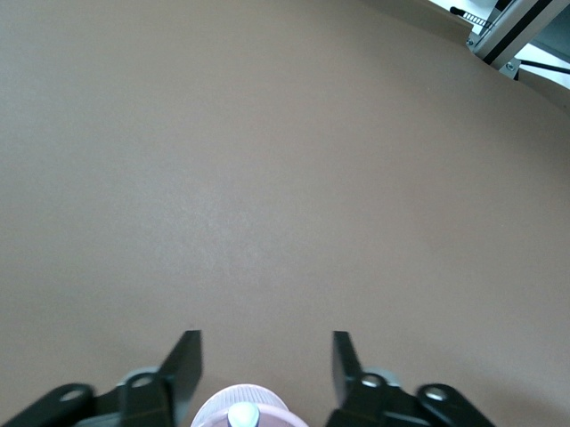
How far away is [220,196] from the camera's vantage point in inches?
12.34

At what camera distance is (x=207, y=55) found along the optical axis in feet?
1.176

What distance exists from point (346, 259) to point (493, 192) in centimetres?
17.9

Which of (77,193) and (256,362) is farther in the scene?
(77,193)

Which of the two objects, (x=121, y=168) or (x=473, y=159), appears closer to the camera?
(x=121, y=168)

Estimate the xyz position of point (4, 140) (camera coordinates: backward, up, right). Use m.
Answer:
(-0.301, 0.068, -0.250)

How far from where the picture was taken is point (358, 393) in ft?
0.346

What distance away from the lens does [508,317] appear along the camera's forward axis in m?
0.316

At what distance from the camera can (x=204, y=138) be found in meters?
0.329

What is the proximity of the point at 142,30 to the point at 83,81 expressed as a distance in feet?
0.272

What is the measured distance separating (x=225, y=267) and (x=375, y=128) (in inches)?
8.20

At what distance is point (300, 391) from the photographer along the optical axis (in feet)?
0.896

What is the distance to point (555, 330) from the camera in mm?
318

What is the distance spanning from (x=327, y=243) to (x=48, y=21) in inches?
13.97

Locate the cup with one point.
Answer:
[241, 401]

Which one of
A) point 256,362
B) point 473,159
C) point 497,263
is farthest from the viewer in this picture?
point 473,159

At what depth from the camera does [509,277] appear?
1.077ft

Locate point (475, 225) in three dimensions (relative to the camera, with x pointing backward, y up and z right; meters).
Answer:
(-0.341, -0.008, 0.186)
